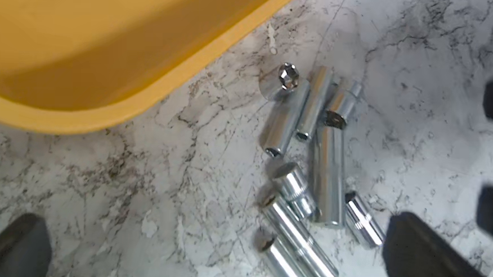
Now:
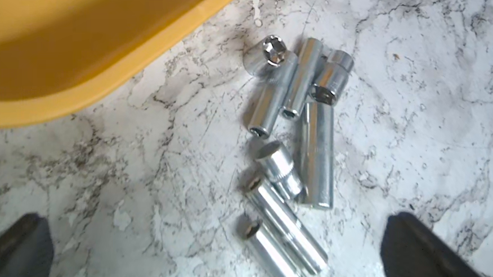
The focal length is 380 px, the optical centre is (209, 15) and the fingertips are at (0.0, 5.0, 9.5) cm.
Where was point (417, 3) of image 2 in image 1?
[425, 35]
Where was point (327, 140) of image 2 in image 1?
[338, 162]
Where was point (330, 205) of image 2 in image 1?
[341, 224]
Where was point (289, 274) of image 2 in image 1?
out of view
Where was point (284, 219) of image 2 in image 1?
[297, 235]
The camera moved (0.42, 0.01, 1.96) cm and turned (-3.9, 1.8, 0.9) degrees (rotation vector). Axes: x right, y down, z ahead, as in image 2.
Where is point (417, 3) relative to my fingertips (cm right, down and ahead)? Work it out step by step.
Same point in image 1: (425, 35)
Lens distortion: small
Without the rotation = (425, 35) rotated by (3.9, -1.8, -0.9) degrees = (409, 6)
Disparity in x = 409 − 417 = -8 px, too small to triangulate
Estimated depth ≈ 28.0 cm
Right of the camera = (x − centre x) × depth ÷ focal length = (417 − 209) × 28.0 ÷ 380 = 15.3 cm
Down from the camera = (y − centre y) × depth ÷ focal length = (3 − 15) × 28.0 ÷ 380 = -0.9 cm
Offset = (right, down, depth) − fingertips = (15.3, -0.9, 28.0) − (0.0, 5.0, 9.5) = (15.3, -5.9, 18.5) cm
Between the fingers? no
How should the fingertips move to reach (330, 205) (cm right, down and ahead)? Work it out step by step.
Same point in image 1: (341, 224)
Lens distortion: small, but non-square pixels can throw off triangulation
Estimated depth ≈ 18.0 cm
Right of the camera ≈ 5.7 cm
Down from the camera ≈ 8.5 cm
Offset = (right, down, depth) − fingertips = (5.7, 8.5, 18.0) − (0.0, 5.0, 9.5) = (5.7, 3.5, 8.5) cm
Between the fingers? no
